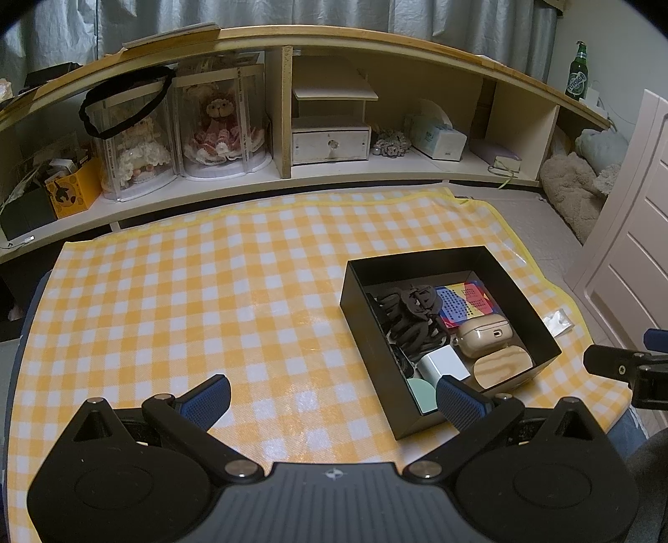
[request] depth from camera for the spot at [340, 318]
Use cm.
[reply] 35.1 centimeters
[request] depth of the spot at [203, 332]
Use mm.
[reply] 314 millimeters
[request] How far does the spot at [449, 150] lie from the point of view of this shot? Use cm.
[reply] 65.7 centimeters
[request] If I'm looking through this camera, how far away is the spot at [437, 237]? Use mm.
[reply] 464 millimeters
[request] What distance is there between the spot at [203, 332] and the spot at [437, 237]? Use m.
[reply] 0.362 meters
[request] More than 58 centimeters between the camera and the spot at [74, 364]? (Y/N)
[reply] N
